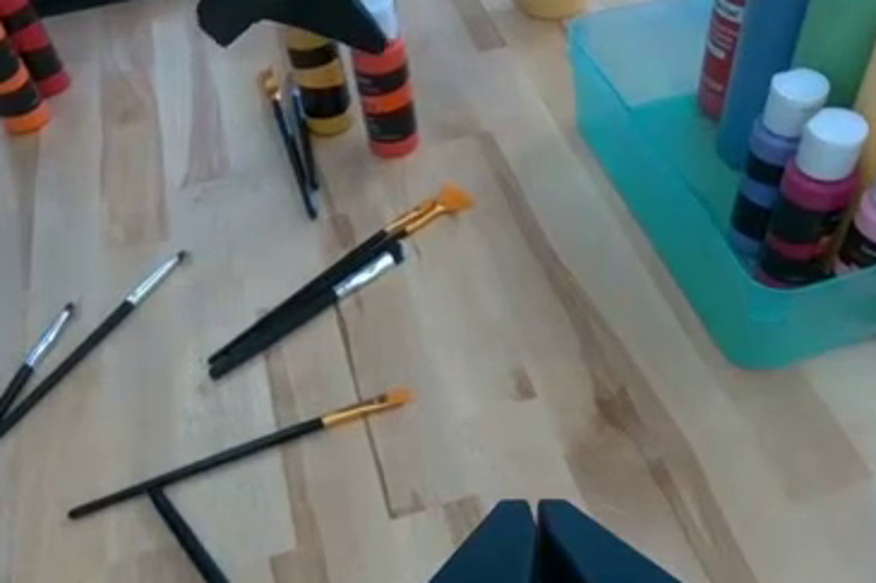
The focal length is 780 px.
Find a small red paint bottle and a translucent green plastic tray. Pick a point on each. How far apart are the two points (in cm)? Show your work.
Small red paint bottle: pixel (819, 183), depth ≈ 35.8 cm
Translucent green plastic tray: pixel (637, 44), depth ≈ 49.2 cm
Offset in the image plane ≈ 13.9 cm
Depth offset = 49.2 - 35.8 = 13.4 cm
Distance = √(offset in the image plane² + depth offset²) = √(13.9² + 13.4²) = 19.3 cm
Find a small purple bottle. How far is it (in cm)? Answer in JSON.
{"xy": [798, 89], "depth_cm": 36.7}
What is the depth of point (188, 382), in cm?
41.3
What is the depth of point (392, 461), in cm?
37.6
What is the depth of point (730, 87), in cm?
46.6
